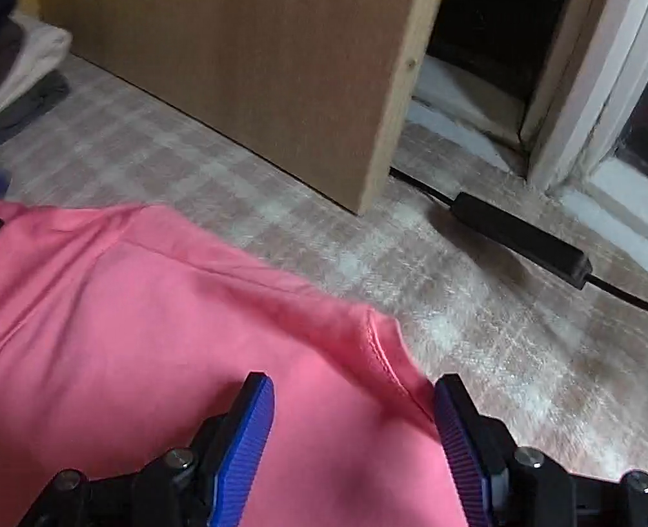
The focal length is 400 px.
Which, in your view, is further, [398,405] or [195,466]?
[398,405]

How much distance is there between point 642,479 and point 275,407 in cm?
11.5

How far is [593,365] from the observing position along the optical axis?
155 mm

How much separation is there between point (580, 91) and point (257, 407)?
0.199 meters

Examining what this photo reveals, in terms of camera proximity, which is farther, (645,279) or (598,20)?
(645,279)

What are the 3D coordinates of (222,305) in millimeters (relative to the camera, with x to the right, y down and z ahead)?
(-40, 17, 154)

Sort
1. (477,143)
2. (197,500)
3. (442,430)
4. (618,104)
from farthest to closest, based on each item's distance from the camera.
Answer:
(477,143) > (618,104) > (442,430) > (197,500)

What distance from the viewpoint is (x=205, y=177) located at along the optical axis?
214mm

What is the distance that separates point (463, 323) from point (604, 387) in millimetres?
81

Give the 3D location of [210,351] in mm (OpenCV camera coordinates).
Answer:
(-43, 32, 143)

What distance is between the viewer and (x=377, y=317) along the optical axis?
14.4 cm

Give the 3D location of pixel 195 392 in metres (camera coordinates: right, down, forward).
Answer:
(-0.047, 0.046, 0.133)

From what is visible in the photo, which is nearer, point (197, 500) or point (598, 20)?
point (197, 500)

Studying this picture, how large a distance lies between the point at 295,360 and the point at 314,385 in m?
0.012

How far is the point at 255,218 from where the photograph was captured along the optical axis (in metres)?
0.198

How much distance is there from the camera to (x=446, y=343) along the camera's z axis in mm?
162

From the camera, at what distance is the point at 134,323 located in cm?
14.7

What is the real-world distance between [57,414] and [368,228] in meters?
0.164

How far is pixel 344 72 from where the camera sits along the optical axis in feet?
0.482

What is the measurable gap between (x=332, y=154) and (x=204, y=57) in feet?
0.315

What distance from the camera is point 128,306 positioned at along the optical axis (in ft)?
0.496

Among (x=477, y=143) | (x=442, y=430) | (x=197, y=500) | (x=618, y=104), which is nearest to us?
(x=197, y=500)

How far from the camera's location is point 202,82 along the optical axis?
207 mm
